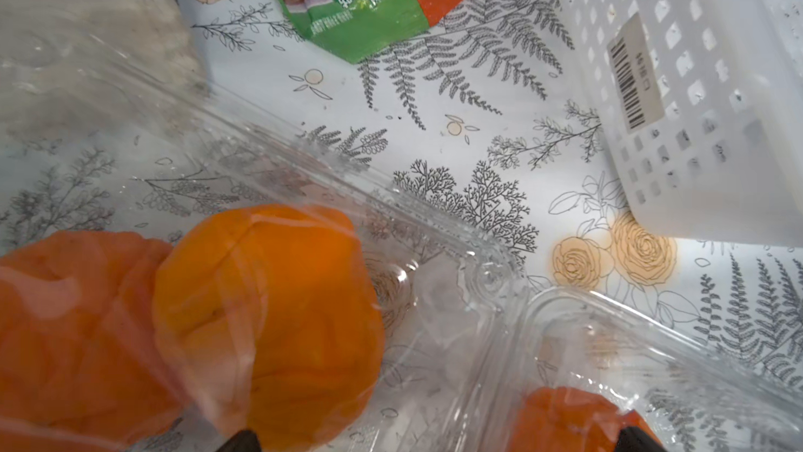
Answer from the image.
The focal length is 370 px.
Which half of the photo should I crop off to keep the part of the white basket at x=790, y=13, right or left?
A) right B) left
Answer: B
If you covered the half of the photo that does show the part of the container at x=769, y=448, which half would stay visible, left or right?
A) left B) right
Answer: A
Which side edge of the frame is the white basket at x=790, y=13 closest to: left or right?
A) left B) right
Answer: B
